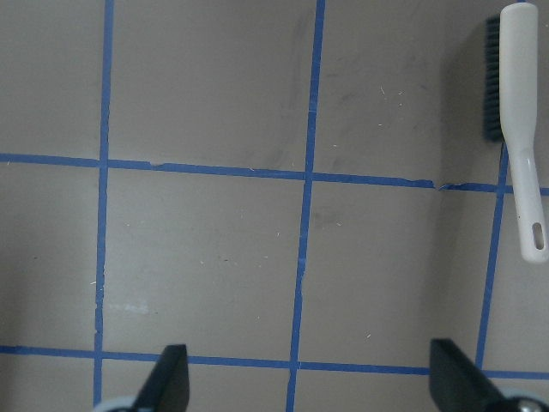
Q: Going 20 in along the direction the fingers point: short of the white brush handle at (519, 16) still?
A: No
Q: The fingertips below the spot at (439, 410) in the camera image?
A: No
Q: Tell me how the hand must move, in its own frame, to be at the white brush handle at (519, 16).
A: Right 9.4 in, up 9.0 in, forward 11.1 in
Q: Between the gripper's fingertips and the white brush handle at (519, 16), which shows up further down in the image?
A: The gripper's fingertips
